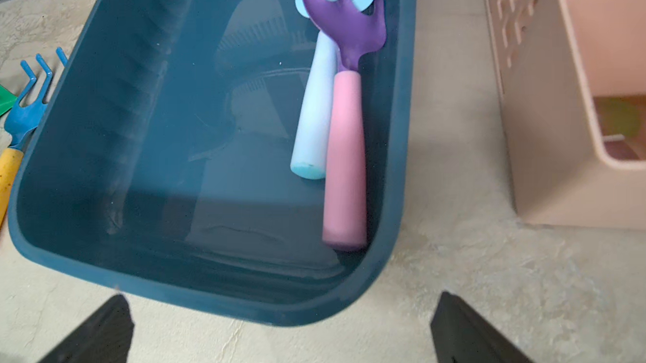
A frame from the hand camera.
So if I just push forward from here, do I pass within 3 cm of the pale blue rake?
1. Yes
2. No
1
So if I just push forward from here, do I pass within 3 cm of the storage box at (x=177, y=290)?
1. No
2. Yes
1
Left or right of the claw is the peach organizer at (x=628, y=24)?
1. right
2. left
1
Approach-axis distance from fingertips to the storage box, please.
1. 4.1 cm
2. 2.6 cm
1
Give the along-axis distance from the fingertip plane to the peach organizer.
1. 12.2 cm
2. 7.2 cm
2
